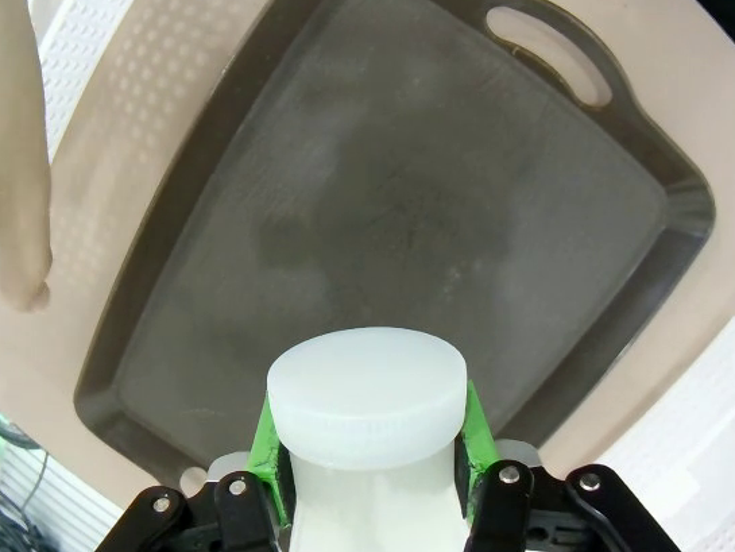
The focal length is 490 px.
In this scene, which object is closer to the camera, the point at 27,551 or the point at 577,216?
the point at 577,216

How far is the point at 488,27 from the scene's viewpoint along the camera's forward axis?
0.245 metres

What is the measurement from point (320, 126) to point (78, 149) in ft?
0.549

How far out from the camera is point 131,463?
349mm

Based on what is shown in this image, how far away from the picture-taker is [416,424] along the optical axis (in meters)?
0.110

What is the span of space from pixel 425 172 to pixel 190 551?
227mm

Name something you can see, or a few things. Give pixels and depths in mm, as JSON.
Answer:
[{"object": "flask", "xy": [366, 421], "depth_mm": 108}, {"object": "tray", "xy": [406, 199], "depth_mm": 276}]

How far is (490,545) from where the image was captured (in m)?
0.077

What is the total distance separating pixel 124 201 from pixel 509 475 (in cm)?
28.5

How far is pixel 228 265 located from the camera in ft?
0.962

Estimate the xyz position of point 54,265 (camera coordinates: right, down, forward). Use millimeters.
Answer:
(-227, -11, 306)

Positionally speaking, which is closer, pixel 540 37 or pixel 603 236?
pixel 540 37

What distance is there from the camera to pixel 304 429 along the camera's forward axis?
11.2cm

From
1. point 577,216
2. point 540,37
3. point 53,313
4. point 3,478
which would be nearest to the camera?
point 540,37

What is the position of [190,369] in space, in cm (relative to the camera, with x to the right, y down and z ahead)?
(-12.1, 6.3, 31.6)

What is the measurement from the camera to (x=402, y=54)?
0.254 m

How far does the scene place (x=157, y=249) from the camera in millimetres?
284

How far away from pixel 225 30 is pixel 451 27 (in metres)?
0.131
